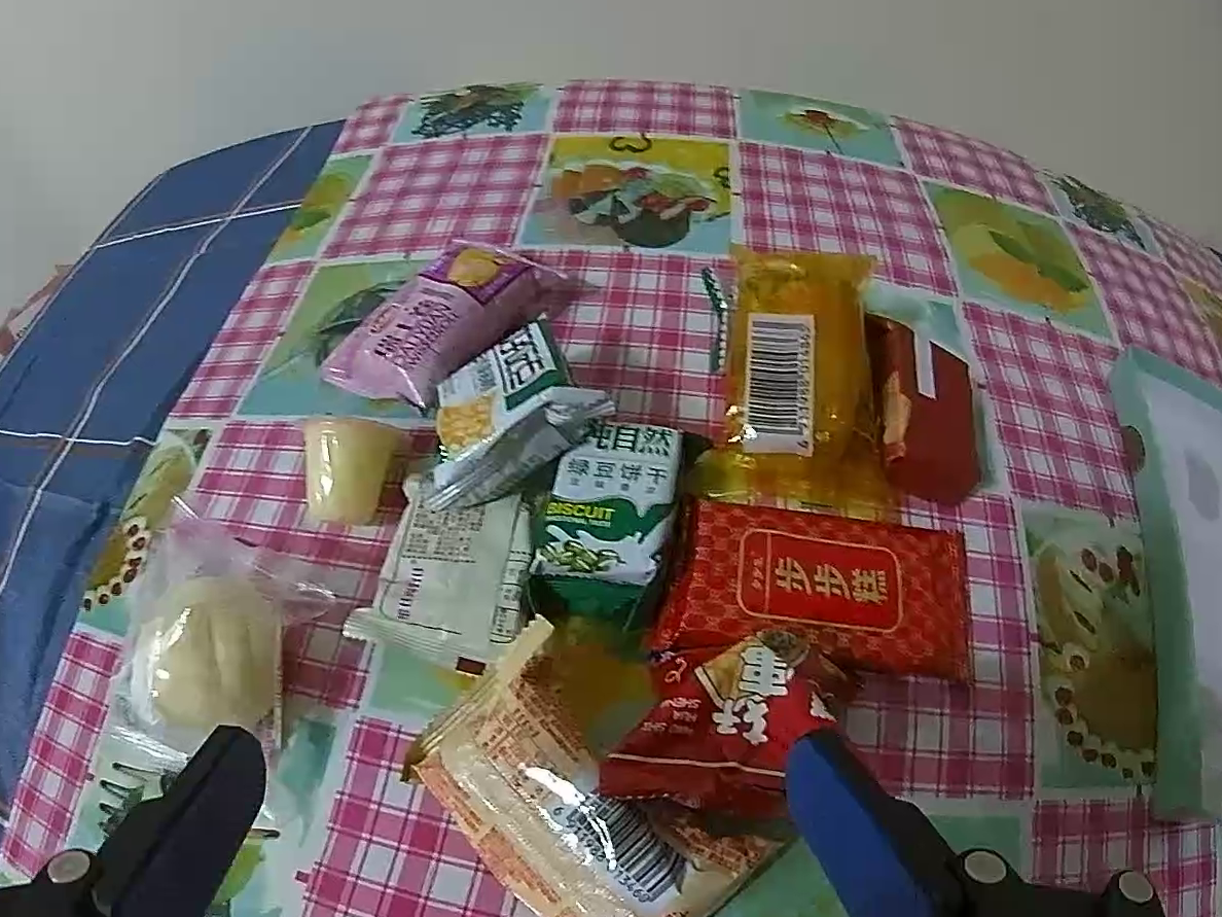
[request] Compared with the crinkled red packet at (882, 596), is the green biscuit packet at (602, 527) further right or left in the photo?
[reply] Left.
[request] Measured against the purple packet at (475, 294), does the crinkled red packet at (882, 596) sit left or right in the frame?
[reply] Right.
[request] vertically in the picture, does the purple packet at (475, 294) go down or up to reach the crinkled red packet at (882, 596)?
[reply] Down.
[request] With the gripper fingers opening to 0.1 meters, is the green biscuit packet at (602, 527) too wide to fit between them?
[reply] No.
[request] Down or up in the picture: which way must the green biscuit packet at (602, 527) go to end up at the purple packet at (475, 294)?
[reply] Up.
